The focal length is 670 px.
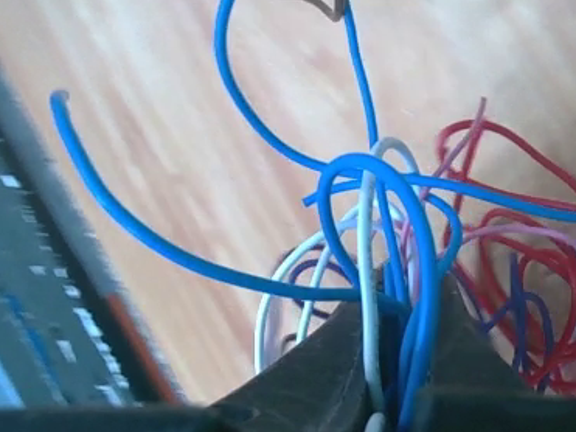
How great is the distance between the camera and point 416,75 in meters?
0.164

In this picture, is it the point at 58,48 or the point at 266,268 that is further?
the point at 58,48

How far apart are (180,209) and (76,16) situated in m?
0.080

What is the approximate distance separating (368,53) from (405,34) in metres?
0.013

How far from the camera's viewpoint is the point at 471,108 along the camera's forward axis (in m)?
0.155

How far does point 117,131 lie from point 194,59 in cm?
5.9

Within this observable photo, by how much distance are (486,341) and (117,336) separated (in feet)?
0.852

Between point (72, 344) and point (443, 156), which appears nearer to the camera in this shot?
point (443, 156)

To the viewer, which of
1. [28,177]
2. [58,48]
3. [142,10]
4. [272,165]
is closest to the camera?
[272,165]

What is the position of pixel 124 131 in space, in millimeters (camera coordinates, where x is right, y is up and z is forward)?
(-58, 31, 263)

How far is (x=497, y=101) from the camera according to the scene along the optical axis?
15.0 cm

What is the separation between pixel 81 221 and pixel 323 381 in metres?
0.251

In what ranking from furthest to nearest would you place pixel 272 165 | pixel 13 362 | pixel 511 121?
pixel 13 362, pixel 272 165, pixel 511 121

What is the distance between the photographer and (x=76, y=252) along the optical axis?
33.6 cm

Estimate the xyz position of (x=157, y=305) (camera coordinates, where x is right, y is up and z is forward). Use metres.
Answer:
(-0.051, -0.036, 0.288)

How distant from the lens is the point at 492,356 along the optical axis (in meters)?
0.091

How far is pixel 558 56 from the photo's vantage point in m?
0.136

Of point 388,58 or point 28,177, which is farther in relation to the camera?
point 28,177

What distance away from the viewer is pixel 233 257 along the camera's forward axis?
0.793ft

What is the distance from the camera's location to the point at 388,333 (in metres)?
0.107

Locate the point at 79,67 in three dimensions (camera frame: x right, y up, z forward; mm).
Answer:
(-76, 56, 270)

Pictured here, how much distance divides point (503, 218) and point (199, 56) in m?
0.113

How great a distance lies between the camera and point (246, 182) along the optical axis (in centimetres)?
22.4
